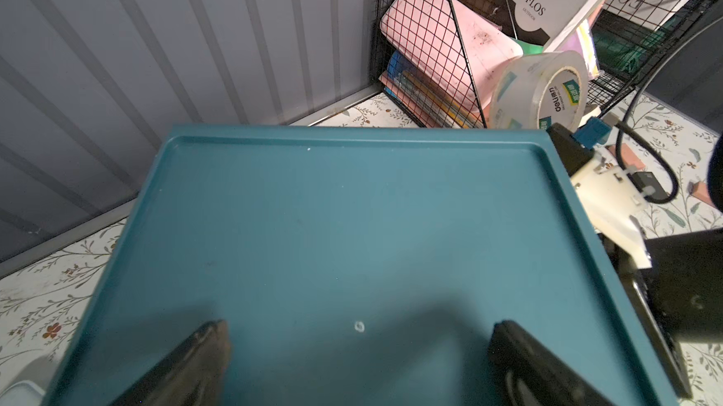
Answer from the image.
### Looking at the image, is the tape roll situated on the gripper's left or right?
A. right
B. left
A

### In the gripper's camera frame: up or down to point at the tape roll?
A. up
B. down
A

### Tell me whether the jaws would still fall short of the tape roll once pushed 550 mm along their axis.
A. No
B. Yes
A

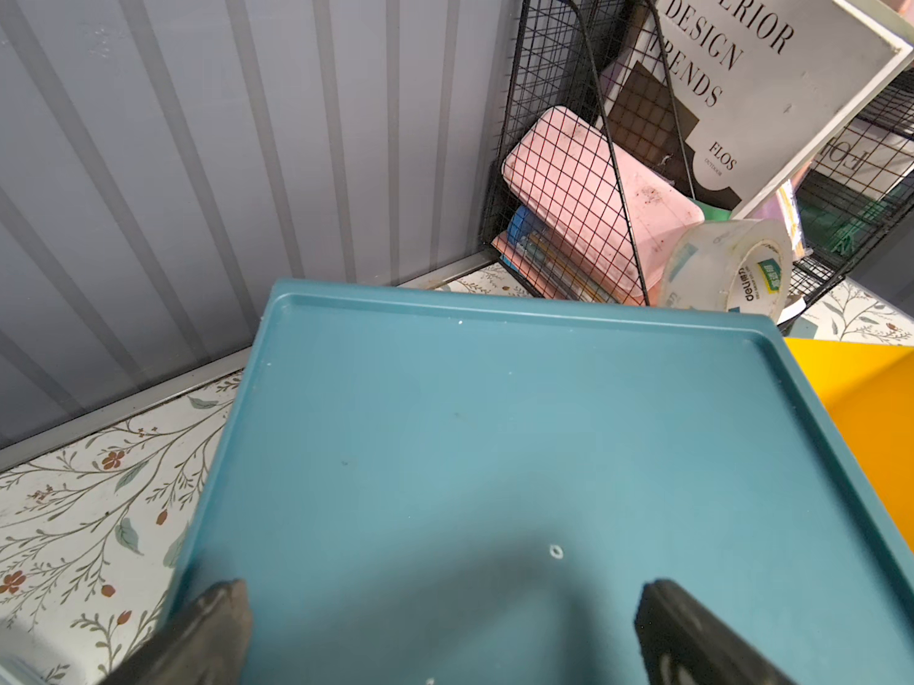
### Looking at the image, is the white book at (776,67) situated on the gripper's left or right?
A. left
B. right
B

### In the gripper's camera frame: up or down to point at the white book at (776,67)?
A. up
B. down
A

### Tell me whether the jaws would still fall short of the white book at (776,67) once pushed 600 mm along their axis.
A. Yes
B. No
B

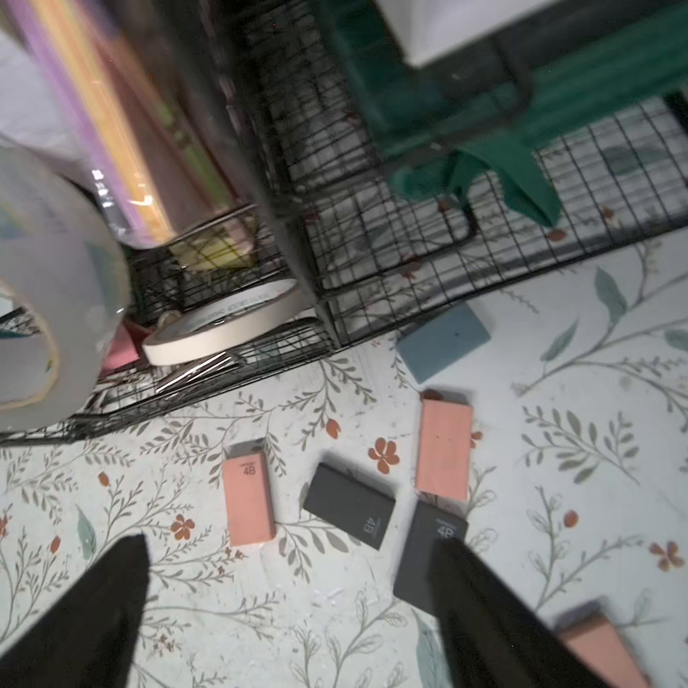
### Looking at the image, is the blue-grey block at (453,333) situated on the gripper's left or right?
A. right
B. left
A

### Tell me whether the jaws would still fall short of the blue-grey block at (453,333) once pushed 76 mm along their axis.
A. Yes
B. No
A

